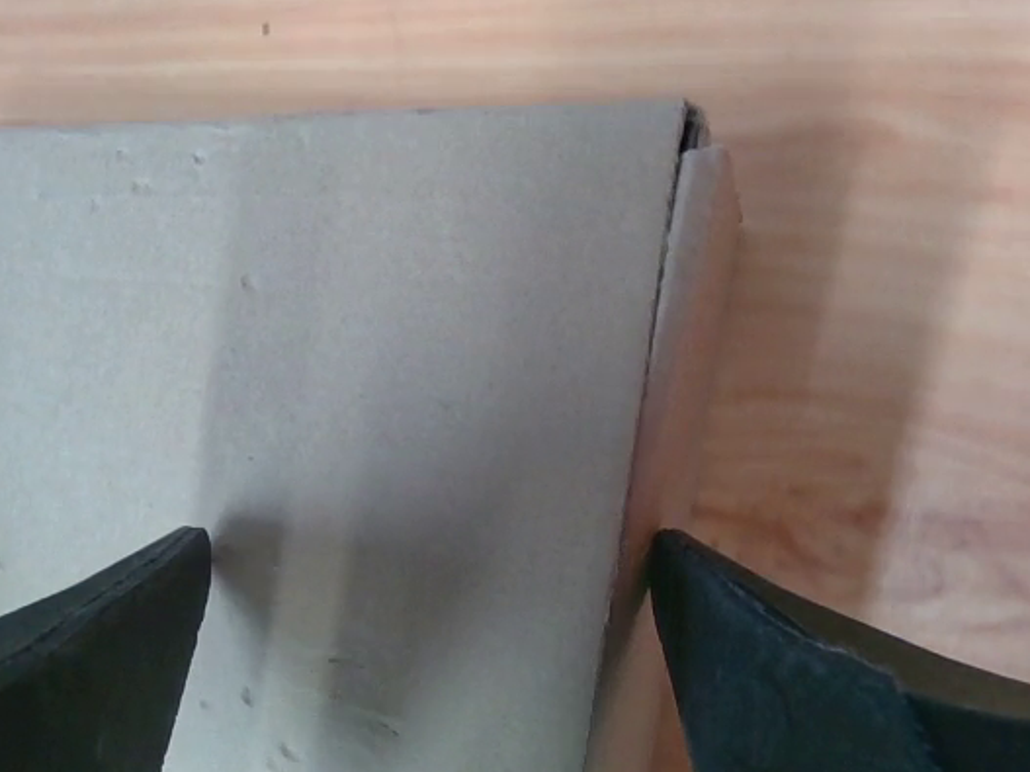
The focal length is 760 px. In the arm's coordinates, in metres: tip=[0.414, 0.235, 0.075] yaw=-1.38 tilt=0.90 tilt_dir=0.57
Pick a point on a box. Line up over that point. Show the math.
Box: at (395, 350)
Going straight down, the gripper lands at: (399, 544)
Gap right in the picture ~ 0.005 m
Gap up in the picture ~ 0.037 m
Picture right, in the arm's axes = (cos(yaw), sin(yaw)) = (cos(-1.38), sin(-1.38)) = (0.190, -0.982)
Picture up, in the arm's axes = (-sin(yaw), cos(yaw)) = (0.982, 0.190)
Move = gap right * picture right + gap up * picture up = 0.005 * (0.190, -0.982) + 0.037 * (0.982, 0.190) = (0.037, 0.002) m
Goal = tip + move = (0.414, 0.235) + (0.037, 0.002) = (0.451, 0.237) m
Length of the move = sqrt(0.037**2 + 0.002**2) = 0.037 m
Lined up to begin with (within 0.02 m)? 0.037 >= 0.02, so no
